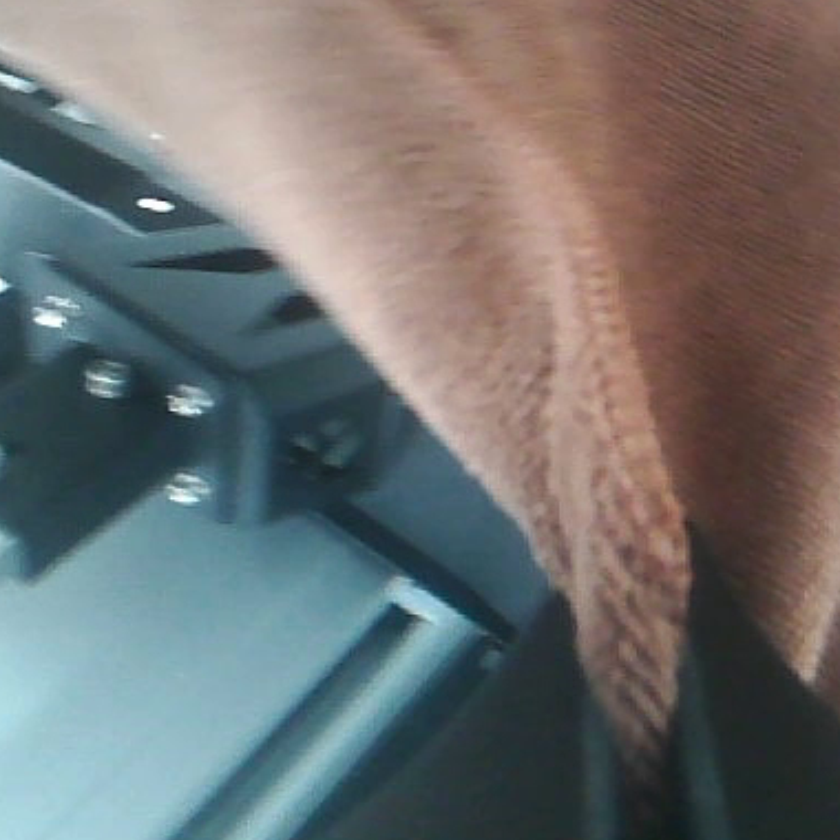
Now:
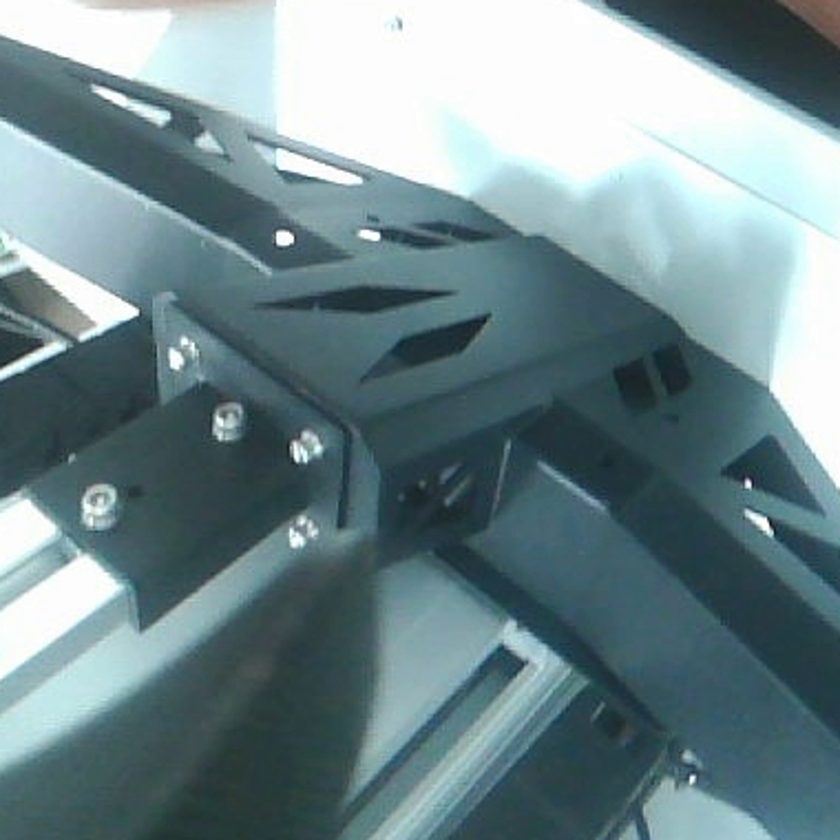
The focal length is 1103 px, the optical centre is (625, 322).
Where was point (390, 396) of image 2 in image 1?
[273, 350]
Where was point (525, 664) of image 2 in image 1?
[419, 620]
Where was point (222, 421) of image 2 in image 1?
[101, 377]
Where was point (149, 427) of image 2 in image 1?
[22, 389]
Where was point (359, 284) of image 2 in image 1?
[235, 246]
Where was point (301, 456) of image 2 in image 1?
[185, 411]
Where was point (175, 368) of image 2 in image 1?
[47, 327]
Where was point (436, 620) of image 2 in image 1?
[326, 576]
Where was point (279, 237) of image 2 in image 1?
[150, 203]
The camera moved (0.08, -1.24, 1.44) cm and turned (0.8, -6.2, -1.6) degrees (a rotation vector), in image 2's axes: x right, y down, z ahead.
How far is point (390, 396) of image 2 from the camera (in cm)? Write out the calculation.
In image 1: (273, 350)
Lens distortion: small
Corrected for the turn = (273, 350) rotated by (-0.8, 6.2, 1.6) degrees = (400, 357)
Parallax in y = 357 - 396 = -39 px
Pixels from centre = 357 - 322 = 35 px
Depth = (focal length × move down - pixels from centre × move ahead) / parallax = (1103 × (-1.24) - 35 × 1.44) / (-39) = (-1367.72 - 50.4) / (-39) = -1418.12 / (-39) = 36.4 cm
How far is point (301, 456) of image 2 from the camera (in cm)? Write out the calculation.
In image 1: (185, 411)
Lens distortion: small
Corrected for the turn = (185, 411) rotated by (-0.8, 6.2, 1.6) degrees = (315, 413)
Parallax in y = 413 - 456 = -43 px
Pixels from centre = 413 - 322 = 91 px
Depth = (focal length × move down - pixels from centre × move ahead) / parallax = (1103 × (-1.24) - 91 × 1.44) / (-43) = (-1367.72 - 131.04) / (-43) = -1498.76 / (-43) = 34.9 cm
